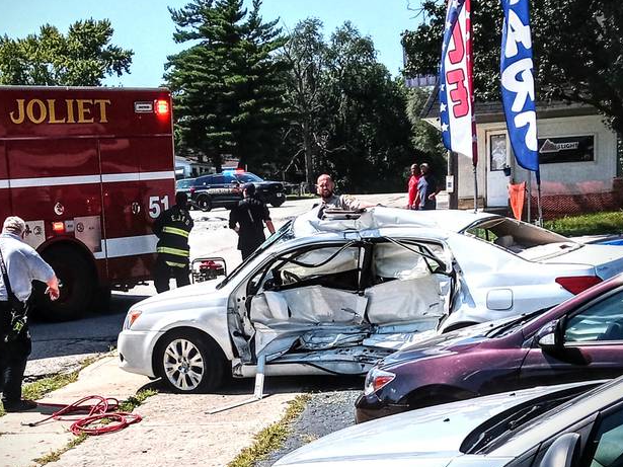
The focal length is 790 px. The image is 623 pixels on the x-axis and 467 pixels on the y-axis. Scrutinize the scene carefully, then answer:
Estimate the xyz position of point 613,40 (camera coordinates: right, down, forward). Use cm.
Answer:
(633, -407, 1676)

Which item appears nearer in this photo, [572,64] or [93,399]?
[93,399]

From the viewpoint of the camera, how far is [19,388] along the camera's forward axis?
7270 mm

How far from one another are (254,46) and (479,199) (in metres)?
29.7

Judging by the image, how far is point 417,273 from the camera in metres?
7.35

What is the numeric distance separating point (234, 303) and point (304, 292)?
69 cm

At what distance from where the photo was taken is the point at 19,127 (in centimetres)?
1087

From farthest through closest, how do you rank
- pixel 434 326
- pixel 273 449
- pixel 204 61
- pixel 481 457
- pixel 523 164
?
pixel 204 61 → pixel 523 164 → pixel 434 326 → pixel 273 449 → pixel 481 457

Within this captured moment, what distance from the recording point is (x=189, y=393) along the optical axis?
7425 mm

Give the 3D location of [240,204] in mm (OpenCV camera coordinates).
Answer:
(-1024, -424, 11338)

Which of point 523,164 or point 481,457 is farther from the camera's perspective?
point 523,164

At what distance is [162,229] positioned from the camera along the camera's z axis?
11266mm

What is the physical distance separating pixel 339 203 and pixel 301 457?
633 centimetres

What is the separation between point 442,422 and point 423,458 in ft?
1.55

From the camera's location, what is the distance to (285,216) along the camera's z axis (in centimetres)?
2884

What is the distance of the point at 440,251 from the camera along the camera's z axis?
711 cm

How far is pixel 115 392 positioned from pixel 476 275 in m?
3.74

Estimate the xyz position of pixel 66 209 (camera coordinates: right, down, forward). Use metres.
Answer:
(-3.55, -0.35, 11.26)

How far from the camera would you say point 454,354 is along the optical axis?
189 inches

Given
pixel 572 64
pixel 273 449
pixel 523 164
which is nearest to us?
pixel 273 449

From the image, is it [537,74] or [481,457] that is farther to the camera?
[537,74]

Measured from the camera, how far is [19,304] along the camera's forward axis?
7208mm

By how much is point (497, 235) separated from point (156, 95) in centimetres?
658
